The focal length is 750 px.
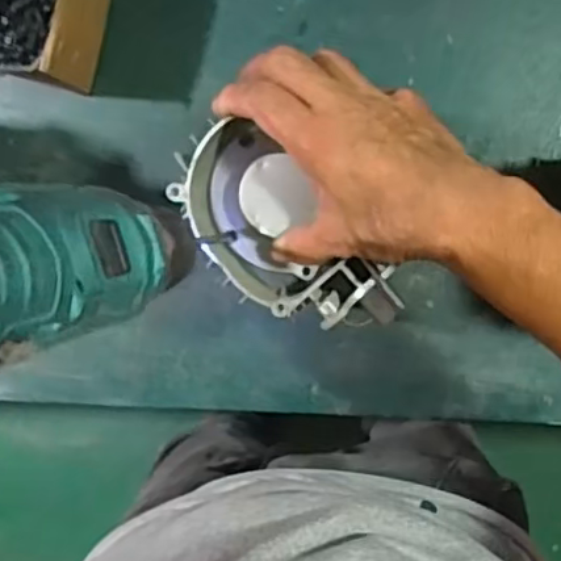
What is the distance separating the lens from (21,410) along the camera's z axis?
155.0 centimetres

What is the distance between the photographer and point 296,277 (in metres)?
0.497

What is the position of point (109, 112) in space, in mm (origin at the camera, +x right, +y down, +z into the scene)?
(-141, -140, 681)

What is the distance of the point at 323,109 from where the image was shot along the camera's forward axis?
417 mm

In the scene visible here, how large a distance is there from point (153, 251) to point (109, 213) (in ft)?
0.077

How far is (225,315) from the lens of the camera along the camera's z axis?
2.185 ft

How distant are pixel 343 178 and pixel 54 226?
0.697 ft

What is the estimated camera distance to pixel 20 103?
2.274ft

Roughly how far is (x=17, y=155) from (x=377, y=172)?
0.410 metres

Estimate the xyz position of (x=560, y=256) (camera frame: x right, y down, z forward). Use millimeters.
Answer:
(139, -12, 358)

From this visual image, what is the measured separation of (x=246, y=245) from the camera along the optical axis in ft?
1.629

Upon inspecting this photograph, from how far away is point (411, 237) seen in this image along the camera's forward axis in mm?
396

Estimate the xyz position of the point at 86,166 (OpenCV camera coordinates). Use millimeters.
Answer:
(-163, -96, 686)

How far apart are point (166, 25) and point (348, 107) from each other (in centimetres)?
35.1

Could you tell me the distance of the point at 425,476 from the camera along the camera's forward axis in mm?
565

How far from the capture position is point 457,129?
643 mm
